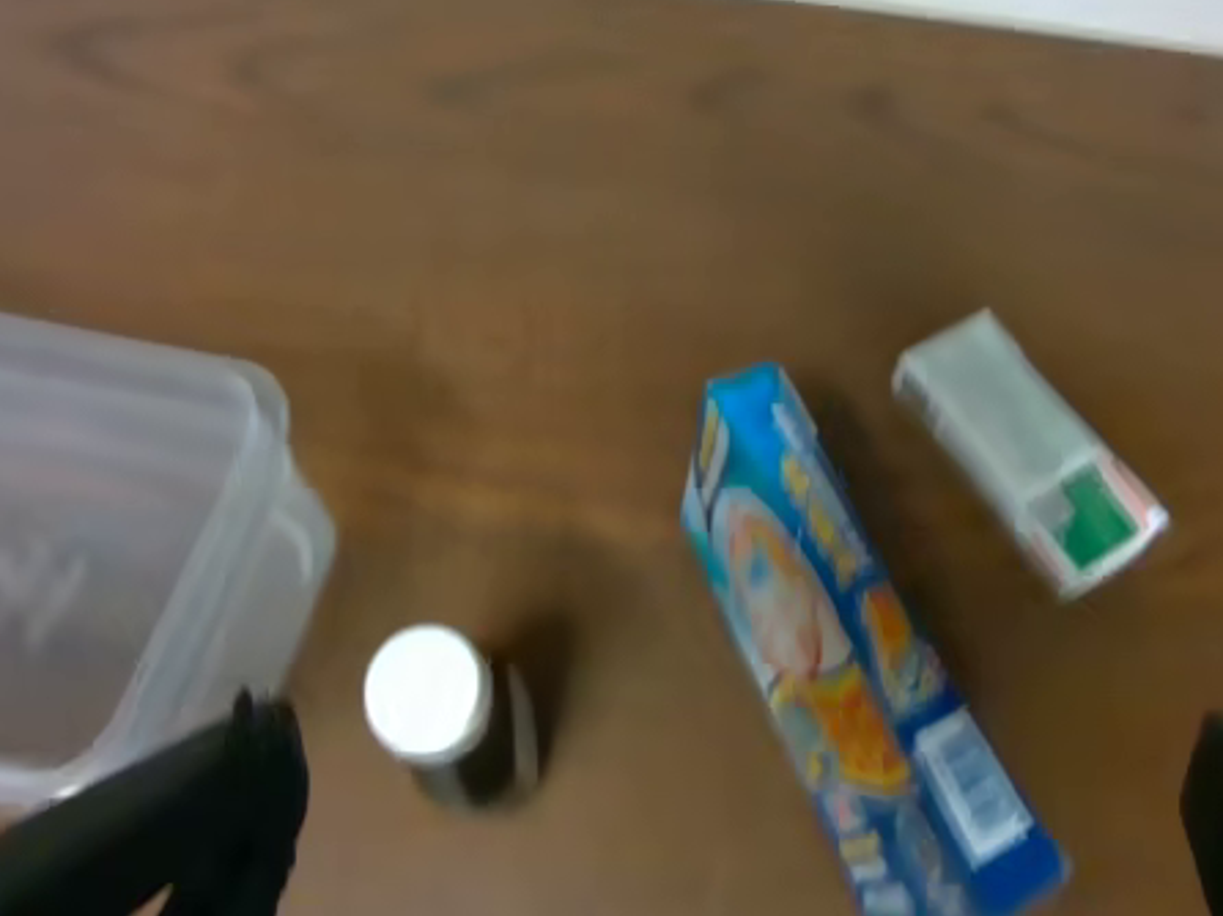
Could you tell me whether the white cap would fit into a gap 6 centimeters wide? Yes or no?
Yes.

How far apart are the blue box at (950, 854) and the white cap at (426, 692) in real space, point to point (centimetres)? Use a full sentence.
In the real scene, the blue box at (950, 854) and the white cap at (426, 692) are separated by 14.4 centimeters, point to point.

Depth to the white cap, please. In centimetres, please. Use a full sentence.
The white cap appears at a camera distance of 22.8 centimeters.

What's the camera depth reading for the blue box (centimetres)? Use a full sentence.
Along the camera's viewing axis, the blue box is 23.6 centimeters out.

